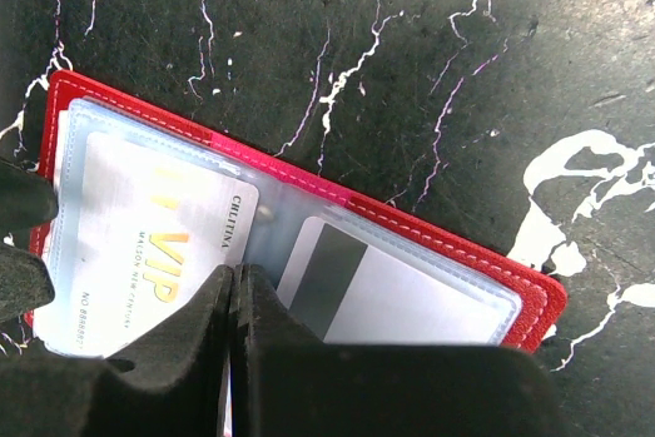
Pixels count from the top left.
If the camera wanted to lean toward the pale credit card seen at (164, 219), which way would it lean, left or right?
Answer: left
Rotate the picture 90 degrees clockwise: which edge, top or bottom, is the pale credit card seen at (164, 219) now closer to?
Answer: top
